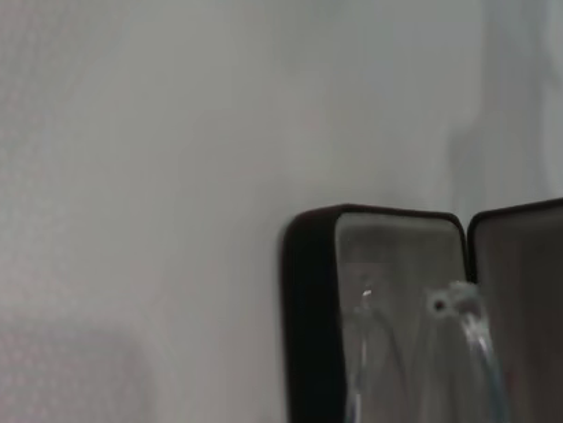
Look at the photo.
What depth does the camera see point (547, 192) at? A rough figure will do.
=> That's 35 cm.
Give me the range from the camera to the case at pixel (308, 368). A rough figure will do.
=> It's roughly 20 cm from the lens.
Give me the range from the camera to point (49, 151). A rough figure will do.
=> It's roughly 16 cm from the lens.
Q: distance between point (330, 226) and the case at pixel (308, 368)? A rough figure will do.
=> Around 3 cm, point to point.
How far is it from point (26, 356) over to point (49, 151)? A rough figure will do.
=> About 4 cm apart.
